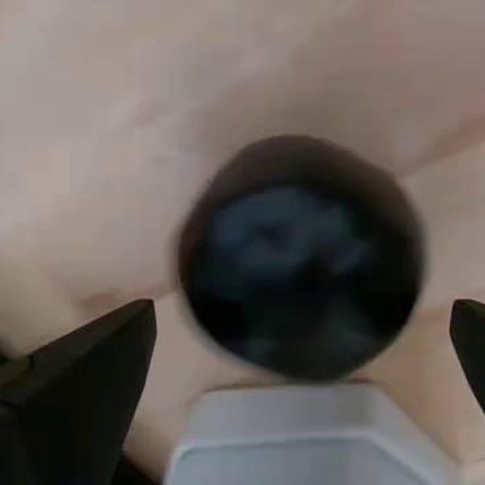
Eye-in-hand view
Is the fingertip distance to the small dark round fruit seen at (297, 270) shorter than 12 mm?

no

